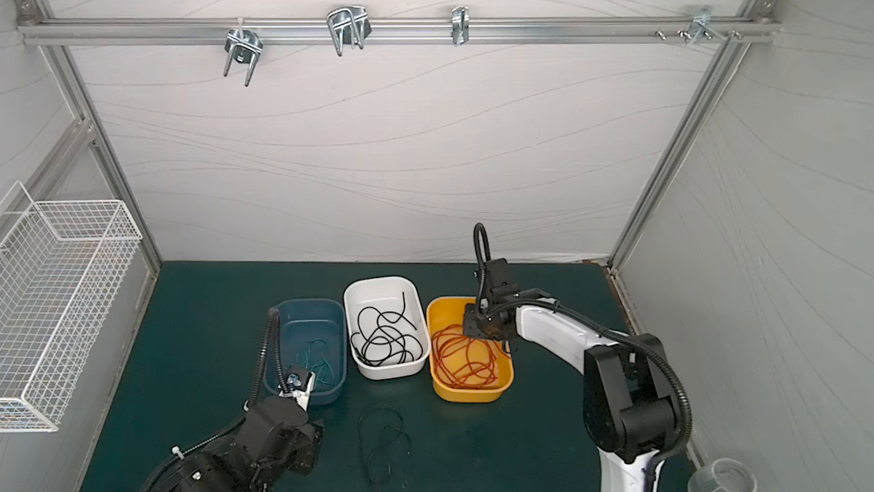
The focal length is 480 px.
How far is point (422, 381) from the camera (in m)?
1.014
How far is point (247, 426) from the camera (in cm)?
55.3
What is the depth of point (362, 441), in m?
0.945
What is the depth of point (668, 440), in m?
0.578
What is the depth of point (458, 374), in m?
1.017
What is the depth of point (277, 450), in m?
0.556
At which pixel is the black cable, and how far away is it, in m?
(367, 445), 0.939 m
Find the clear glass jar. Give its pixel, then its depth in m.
(704, 489), 0.732 m
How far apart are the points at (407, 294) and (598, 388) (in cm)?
61.2
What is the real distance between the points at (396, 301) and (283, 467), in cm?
62.9
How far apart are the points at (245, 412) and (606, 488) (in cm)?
47.2
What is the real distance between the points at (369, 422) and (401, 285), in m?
0.330
